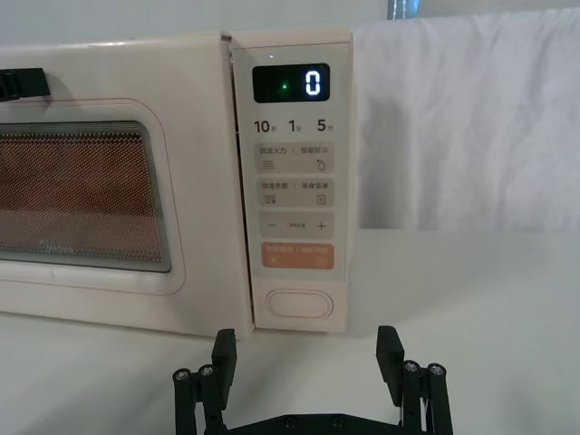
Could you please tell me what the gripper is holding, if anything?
Nothing

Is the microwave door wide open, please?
No

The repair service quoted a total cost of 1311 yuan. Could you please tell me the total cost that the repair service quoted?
The repair service quoted a total cost of 1311 yuan.

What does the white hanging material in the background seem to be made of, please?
Fabric

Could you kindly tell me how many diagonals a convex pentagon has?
A convex pentagon has five diagonals.

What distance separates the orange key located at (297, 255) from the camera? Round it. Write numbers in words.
twenty-nine centimetres

